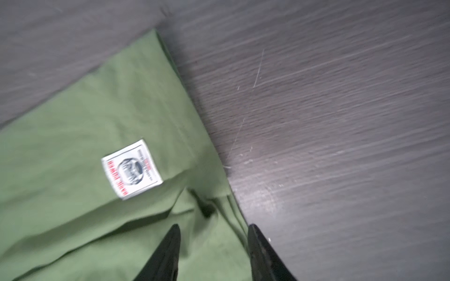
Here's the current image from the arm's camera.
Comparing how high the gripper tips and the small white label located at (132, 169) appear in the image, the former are lower.
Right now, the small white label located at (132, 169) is 9.5 centimetres from the gripper tips.
